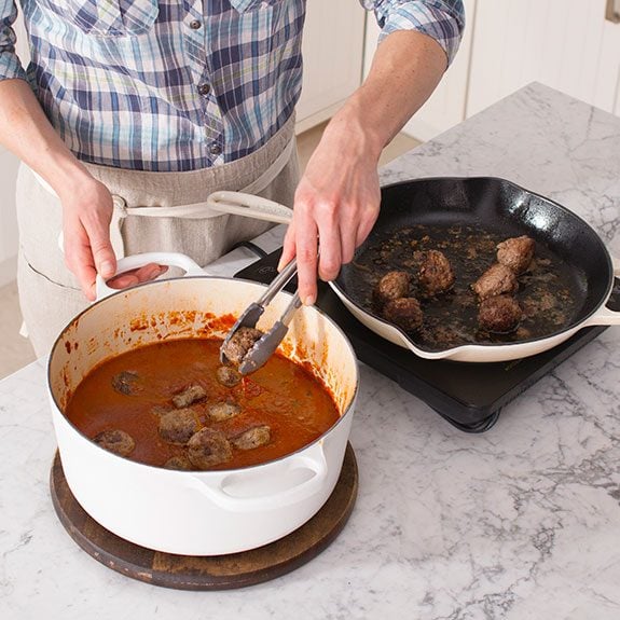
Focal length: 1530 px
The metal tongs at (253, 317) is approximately 0.05 metres in width.
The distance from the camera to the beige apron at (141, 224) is 1.82 metres.
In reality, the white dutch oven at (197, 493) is 0.27 metres wide.
